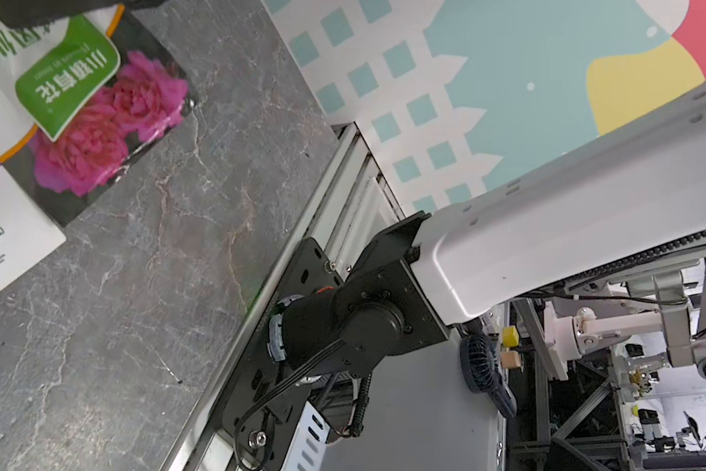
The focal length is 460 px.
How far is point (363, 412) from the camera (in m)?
0.45
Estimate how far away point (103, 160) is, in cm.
27.3
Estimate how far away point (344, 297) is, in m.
0.33
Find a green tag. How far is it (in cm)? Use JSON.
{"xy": [60, 83], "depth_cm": 24.6}
